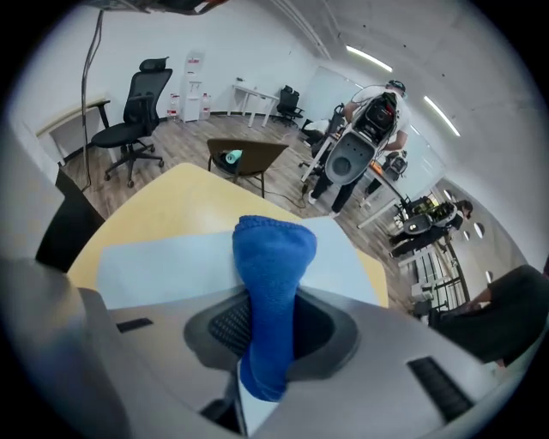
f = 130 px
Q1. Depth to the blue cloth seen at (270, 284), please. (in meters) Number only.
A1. 0.08

